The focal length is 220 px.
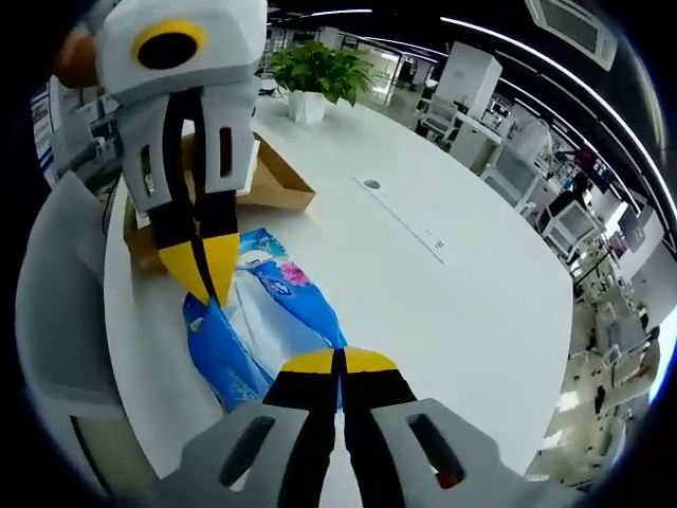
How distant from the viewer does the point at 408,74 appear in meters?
4.56

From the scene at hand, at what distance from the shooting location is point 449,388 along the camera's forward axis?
0.24 metres

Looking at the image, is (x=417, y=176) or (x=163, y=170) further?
(x=417, y=176)

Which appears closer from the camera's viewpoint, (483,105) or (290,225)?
(290,225)

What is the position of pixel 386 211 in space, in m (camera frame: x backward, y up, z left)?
(-0.457, 0.084, -0.099)

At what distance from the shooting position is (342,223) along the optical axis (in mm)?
403

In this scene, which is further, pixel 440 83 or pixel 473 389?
pixel 440 83

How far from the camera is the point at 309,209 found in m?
0.41

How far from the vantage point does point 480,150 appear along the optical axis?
229.9 centimetres

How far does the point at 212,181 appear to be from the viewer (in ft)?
0.32

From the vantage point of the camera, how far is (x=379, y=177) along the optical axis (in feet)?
1.79

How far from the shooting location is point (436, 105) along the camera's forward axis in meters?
2.52

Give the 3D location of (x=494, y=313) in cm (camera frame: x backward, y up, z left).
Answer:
(-33.9, -11.9, -29.5)

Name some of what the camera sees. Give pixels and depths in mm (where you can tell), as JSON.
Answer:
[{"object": "blue tissue pack", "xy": [259, 316], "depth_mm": 127}, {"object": "white table", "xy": [444, 286], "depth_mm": 358}, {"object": "potted plant", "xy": [321, 72], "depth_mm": 558}, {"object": "open shoe box", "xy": [270, 182]}]

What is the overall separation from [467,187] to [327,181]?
497 mm

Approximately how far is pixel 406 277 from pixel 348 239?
0.386ft

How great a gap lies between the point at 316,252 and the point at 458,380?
297mm

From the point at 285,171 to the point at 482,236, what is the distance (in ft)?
1.62
